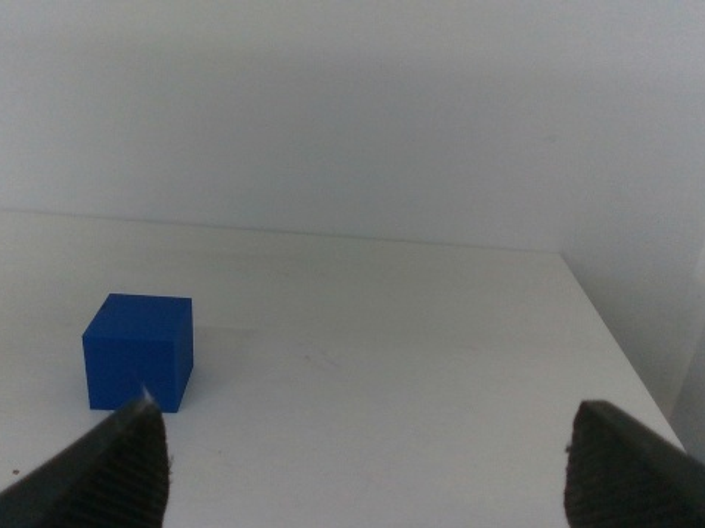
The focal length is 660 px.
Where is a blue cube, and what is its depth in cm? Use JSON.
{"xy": [137, 351], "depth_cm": 37.1}
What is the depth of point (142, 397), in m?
0.385
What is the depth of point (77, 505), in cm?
8.1
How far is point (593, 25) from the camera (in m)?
0.567
